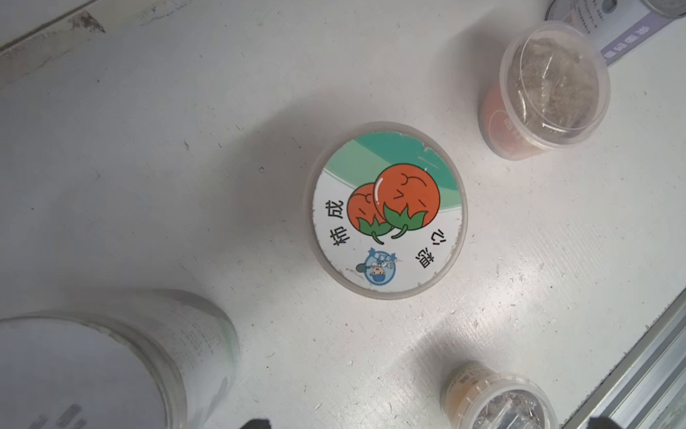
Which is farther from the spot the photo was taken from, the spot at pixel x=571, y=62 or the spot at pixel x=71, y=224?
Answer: the spot at pixel x=71, y=224
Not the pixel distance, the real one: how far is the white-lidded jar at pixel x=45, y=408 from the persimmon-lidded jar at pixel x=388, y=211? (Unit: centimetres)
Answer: approximately 14.6 centimetres
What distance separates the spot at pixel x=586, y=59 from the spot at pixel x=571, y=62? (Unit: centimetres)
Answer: approximately 1.3 centimetres
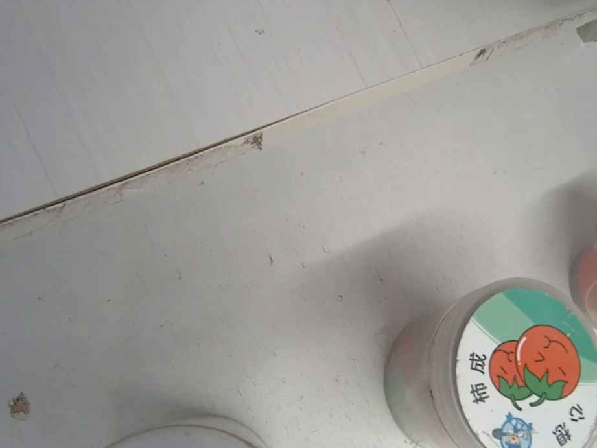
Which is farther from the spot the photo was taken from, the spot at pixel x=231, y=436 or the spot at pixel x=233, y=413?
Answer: the spot at pixel x=233, y=413
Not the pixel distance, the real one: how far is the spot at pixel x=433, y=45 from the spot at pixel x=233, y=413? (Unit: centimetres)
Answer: approximately 22.1 centimetres
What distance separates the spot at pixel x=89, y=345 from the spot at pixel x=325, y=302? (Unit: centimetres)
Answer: approximately 13.1 centimetres
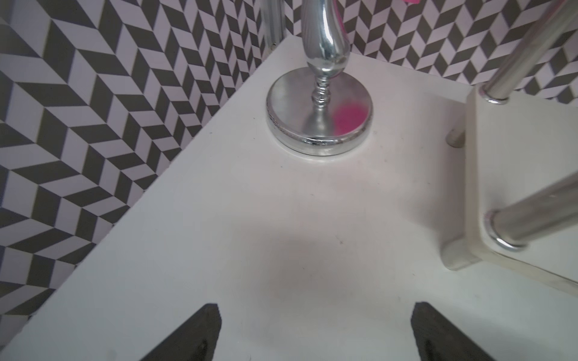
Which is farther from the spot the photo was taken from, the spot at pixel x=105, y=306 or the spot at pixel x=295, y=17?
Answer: the spot at pixel x=295, y=17
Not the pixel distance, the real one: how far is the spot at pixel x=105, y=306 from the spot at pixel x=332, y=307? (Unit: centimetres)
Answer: approximately 20.5 centimetres
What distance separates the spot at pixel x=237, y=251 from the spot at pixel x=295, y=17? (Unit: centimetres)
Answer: approximately 42.6 centimetres
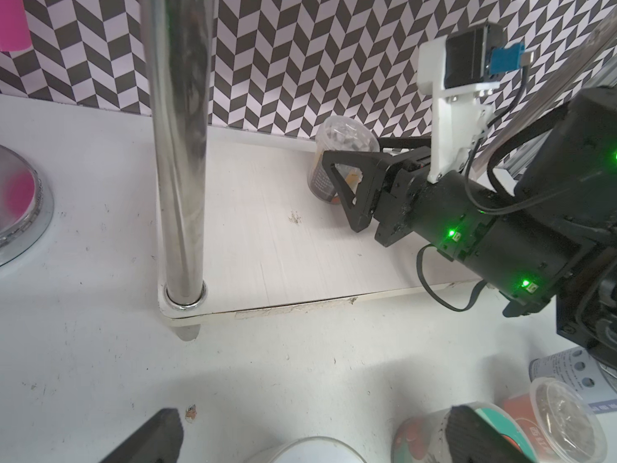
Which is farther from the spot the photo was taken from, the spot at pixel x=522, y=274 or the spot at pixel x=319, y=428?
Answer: the spot at pixel x=319, y=428
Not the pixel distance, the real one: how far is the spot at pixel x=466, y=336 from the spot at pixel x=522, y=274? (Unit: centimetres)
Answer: approximately 22.3 centimetres
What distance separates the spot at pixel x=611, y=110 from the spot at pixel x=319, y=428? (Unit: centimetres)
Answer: approximately 28.6 centimetres
